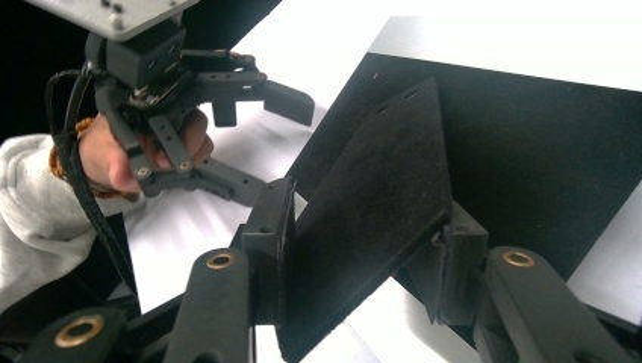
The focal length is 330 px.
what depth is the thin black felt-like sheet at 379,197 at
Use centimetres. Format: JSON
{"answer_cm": 9.1}

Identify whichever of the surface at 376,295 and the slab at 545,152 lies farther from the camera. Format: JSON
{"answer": "surface at 376,295"}

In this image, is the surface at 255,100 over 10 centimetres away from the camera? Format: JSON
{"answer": true}

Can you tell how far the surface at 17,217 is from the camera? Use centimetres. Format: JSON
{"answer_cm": 26.5}

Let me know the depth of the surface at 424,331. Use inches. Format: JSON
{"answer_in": 5.2}

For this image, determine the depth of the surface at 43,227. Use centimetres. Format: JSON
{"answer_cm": 27.5}

